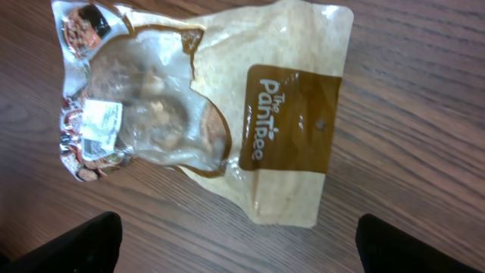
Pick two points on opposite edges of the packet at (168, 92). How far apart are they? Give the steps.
Actual span ≈ 21.8 cm
Edges: (66, 75), (334, 121)
Span in the image = √((334 − 66)² + (121 − 75)²) = 272 px
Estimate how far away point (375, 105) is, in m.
0.162
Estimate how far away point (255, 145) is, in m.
0.163
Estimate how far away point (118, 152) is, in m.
0.187
